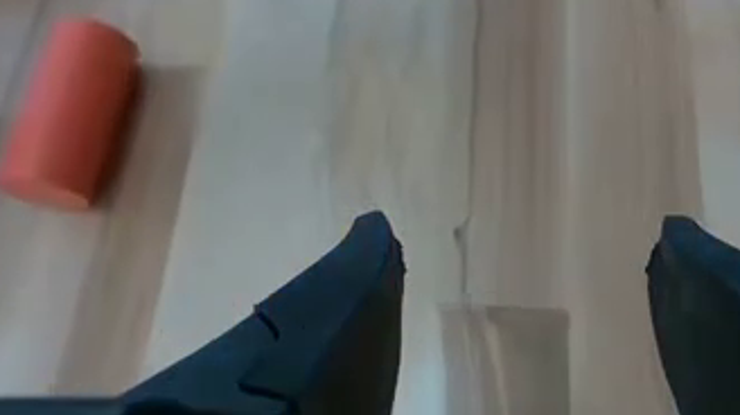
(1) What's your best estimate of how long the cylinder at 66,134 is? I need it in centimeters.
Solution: Estimated 6.4 cm.
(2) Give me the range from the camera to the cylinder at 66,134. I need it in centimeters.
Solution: I'd estimate 23.6 cm.
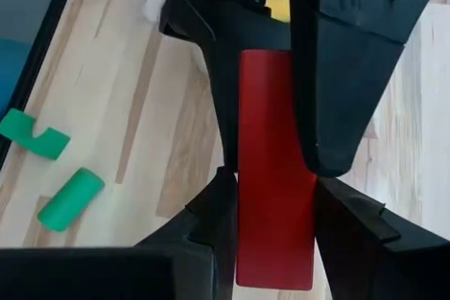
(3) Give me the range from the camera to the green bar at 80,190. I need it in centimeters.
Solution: I'd estimate 30.7 cm.
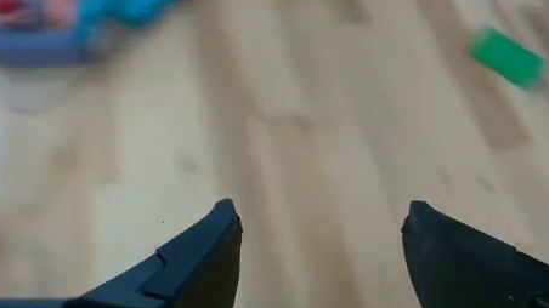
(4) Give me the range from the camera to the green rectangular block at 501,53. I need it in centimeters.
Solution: I'd estimate 34.3 cm.
